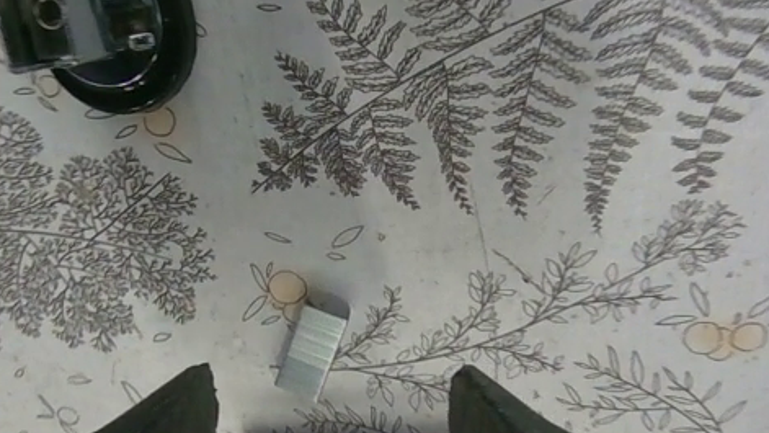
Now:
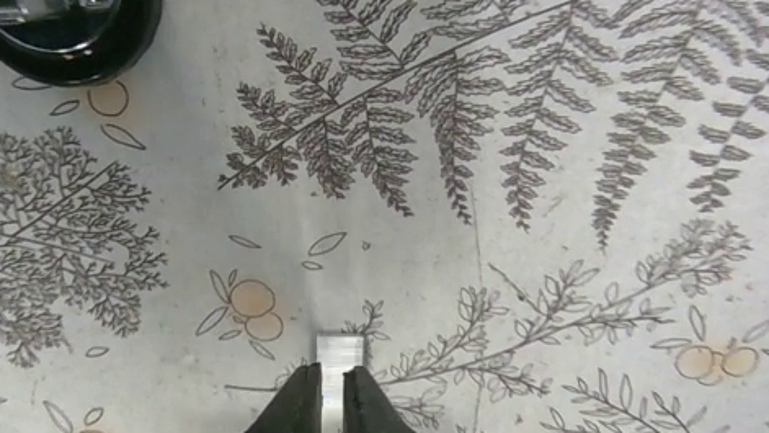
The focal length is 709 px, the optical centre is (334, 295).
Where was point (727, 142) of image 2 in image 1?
[706, 127]
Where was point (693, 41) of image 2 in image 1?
[661, 37]
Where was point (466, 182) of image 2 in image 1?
[464, 176]
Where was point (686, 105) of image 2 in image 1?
[662, 95]
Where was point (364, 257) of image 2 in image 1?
[381, 247]
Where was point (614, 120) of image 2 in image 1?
[595, 112]
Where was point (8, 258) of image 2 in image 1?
[88, 259]
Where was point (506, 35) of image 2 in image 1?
[487, 44]
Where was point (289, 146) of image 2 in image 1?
[308, 153]
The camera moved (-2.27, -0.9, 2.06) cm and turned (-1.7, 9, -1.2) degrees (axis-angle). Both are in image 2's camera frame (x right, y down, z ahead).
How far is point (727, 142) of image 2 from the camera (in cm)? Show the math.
Same point in image 1: (706, 127)
Lens distortion: small
Corrected for the turn = (706, 127) rotated by (1.7, -9, 1.2) degrees = (579, 123)
Disparity in x = 579 - 727 = -148 px
Pixels from centre = 579 - 334 = 245 px
Depth = (focal length * move right - pixels from centre * move ahead) / disparity = (709 * (-2.27) - 245 * 2.06) / (-148) = (-1609.43 - 504.7) / (-148) = -2114.13 / (-148) = 14.3 cm
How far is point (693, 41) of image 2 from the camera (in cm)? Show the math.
Same point in image 1: (661, 37)
Lens distortion: small
Corrected for the turn = (661, 37) rotated by (1.7, -9, 1.2) degrees = (542, 34)
Disparity in x = 542 - 693 = -151 px
Pixels from centre = 542 - 334 = 208 px
Depth = (focal length * move right - pixels from centre * move ahead) / disparity = (709 * (-2.27) - 208 * 2.06) / (-151) = (-1609.43 - 428.48) / (-151) = -2037.91 / (-151) = 13.5 cm
